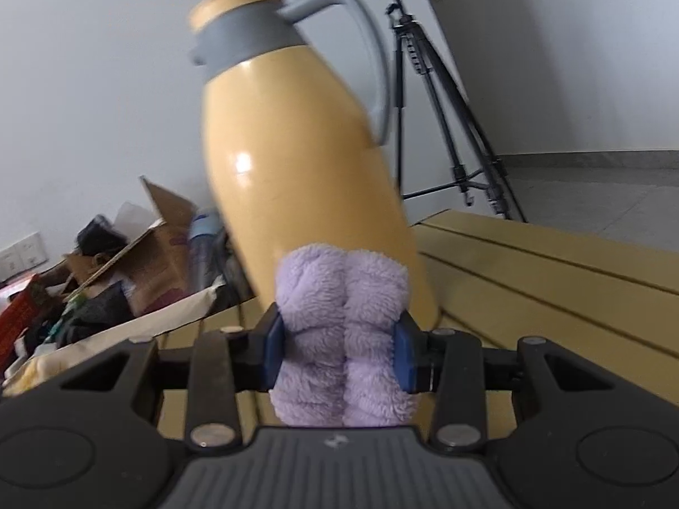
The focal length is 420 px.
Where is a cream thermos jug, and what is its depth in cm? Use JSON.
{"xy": [294, 160], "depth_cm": 27.9}
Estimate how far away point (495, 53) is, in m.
2.38
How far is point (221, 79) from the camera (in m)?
0.29
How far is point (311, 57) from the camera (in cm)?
29.8
